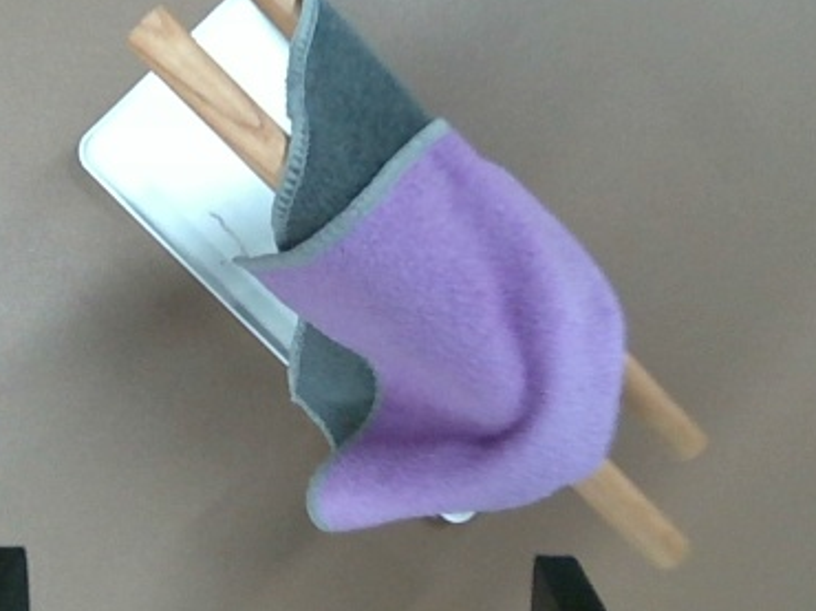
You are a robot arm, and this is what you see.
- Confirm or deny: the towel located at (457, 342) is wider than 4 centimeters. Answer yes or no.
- Yes.
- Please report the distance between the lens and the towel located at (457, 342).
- About 25.7 centimeters.
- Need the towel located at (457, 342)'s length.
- I'd put the towel located at (457, 342) at 15.0 centimeters.
